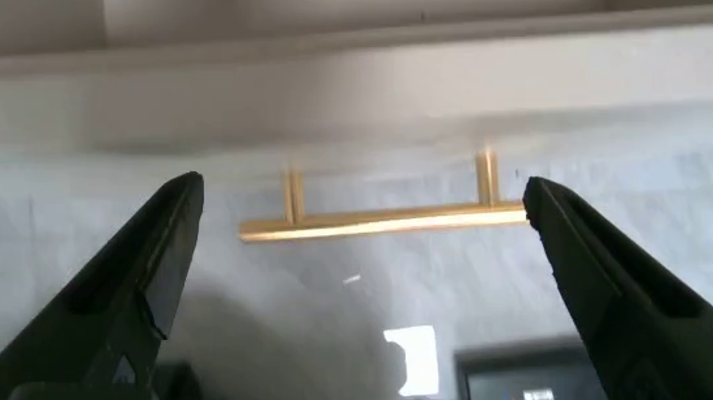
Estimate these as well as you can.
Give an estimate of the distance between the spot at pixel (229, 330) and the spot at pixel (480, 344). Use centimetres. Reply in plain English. The spot at pixel (229, 330) and the spot at pixel (480, 344) sit about 39 centimetres from each other.
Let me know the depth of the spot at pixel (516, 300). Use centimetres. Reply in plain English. From the viewpoint of this photo, the spot at pixel (516, 300) is 67 centimetres away.
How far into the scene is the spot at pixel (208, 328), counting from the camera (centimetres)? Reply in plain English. In this image, the depth of the spot at pixel (208, 328) is roughly 65 centimetres.
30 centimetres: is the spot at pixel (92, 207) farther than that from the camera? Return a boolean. True
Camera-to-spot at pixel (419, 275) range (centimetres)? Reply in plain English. The spot at pixel (419, 275) appears at a camera distance of 66 centimetres.
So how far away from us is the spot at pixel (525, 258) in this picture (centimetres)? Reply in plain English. From where the picture was taken, the spot at pixel (525, 258) is about 66 centimetres away.
